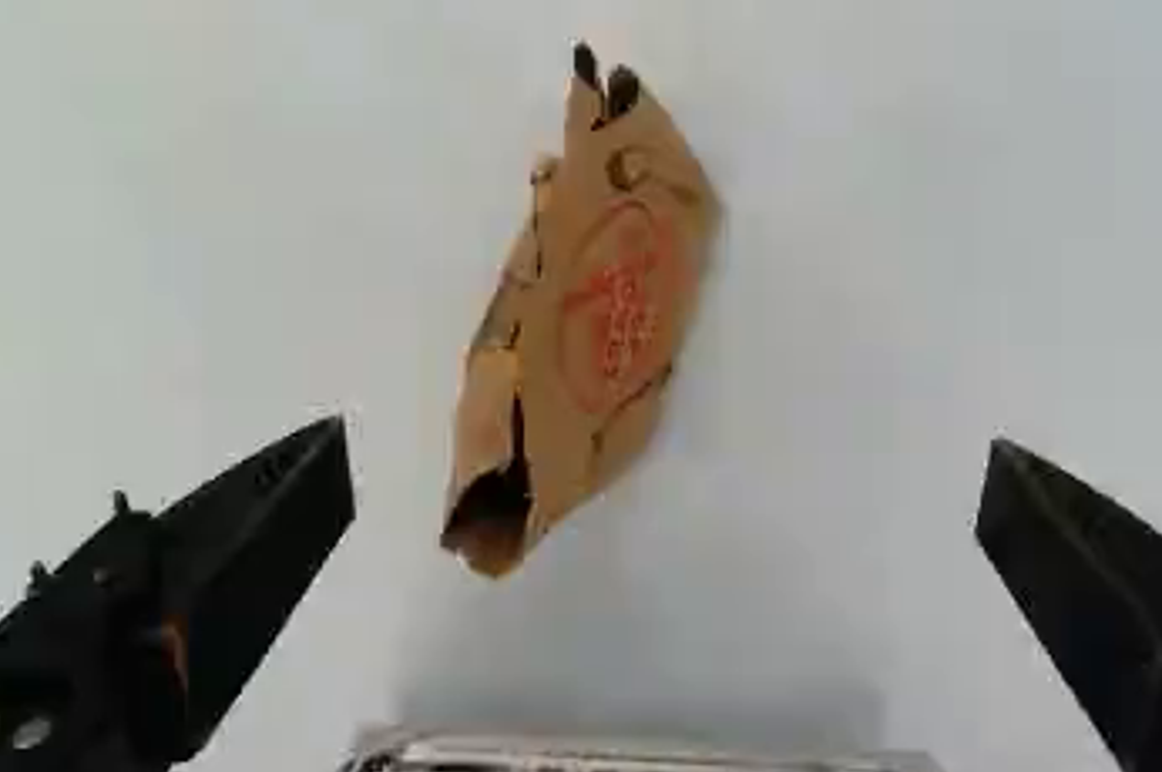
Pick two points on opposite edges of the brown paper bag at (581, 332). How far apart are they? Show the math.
Real size ≈ 34.1 cm
Opposite edges: (495, 574), (661, 109)
Size in the image = √((661 - 495)² + (574 - 109)²) = 494 px
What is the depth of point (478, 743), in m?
0.78
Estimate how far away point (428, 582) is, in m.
0.83
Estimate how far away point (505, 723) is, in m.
0.82
